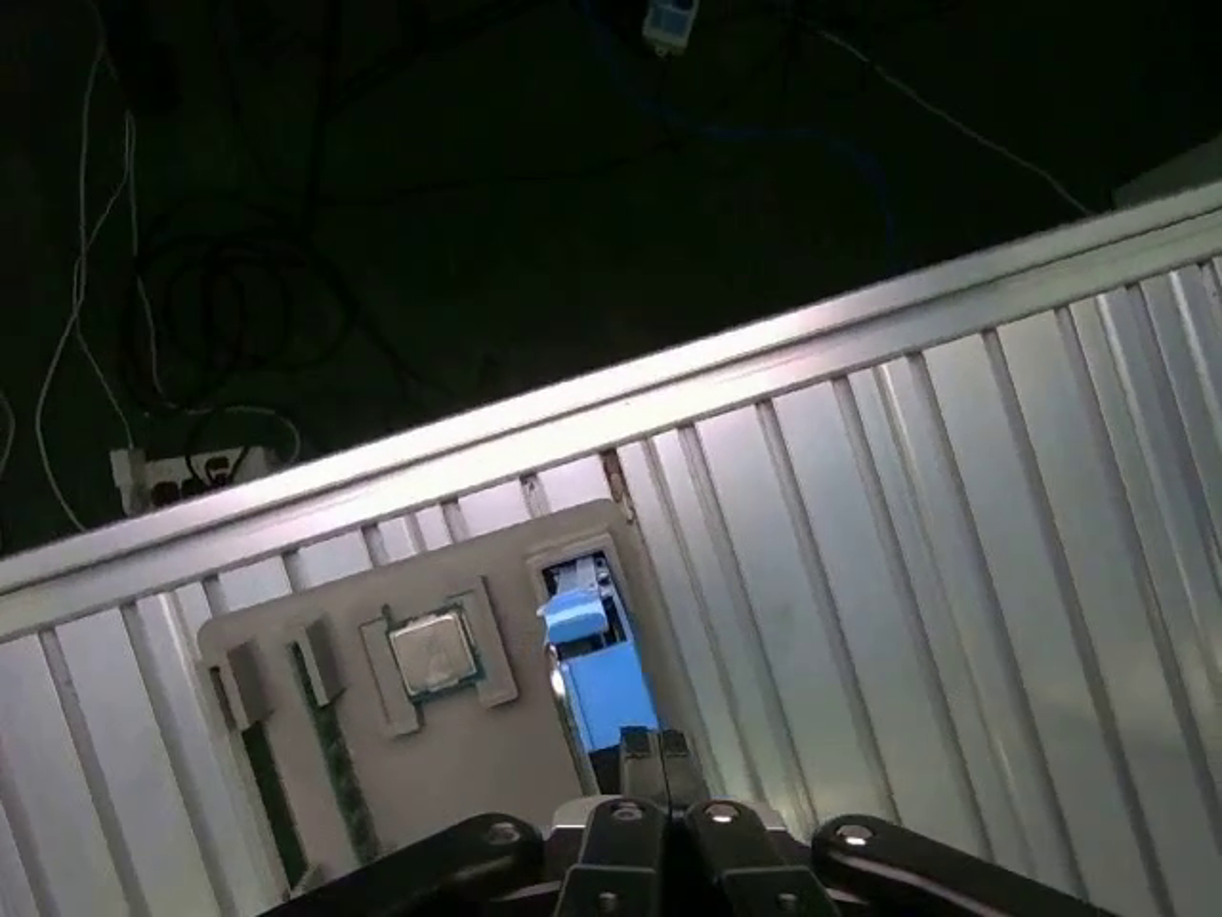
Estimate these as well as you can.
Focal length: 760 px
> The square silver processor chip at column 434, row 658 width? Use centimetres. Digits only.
3.4
